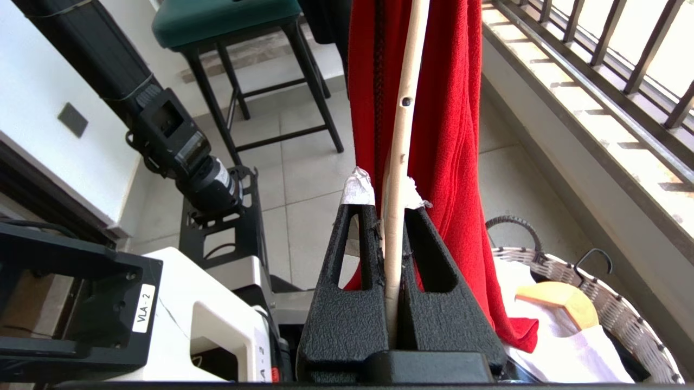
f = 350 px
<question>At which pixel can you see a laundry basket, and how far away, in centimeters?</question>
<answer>(591,293), 57.9 cm</answer>
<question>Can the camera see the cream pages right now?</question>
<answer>No</answer>
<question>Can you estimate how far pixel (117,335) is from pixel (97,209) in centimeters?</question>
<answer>About 114.4 cm</answer>
